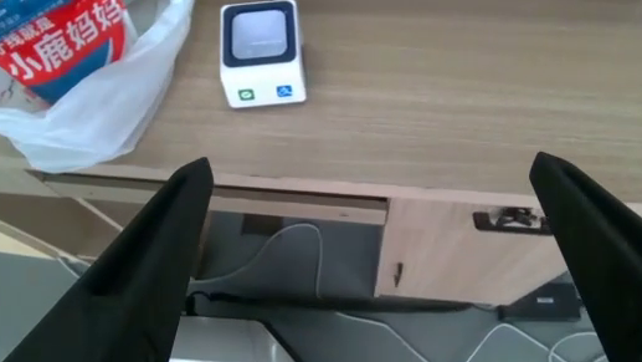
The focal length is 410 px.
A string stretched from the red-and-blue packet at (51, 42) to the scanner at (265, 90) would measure 0.22 m.
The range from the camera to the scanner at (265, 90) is 0.46 m.
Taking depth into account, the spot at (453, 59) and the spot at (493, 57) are 0.05 m apart.
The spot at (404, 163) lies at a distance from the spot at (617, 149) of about 0.23 m.
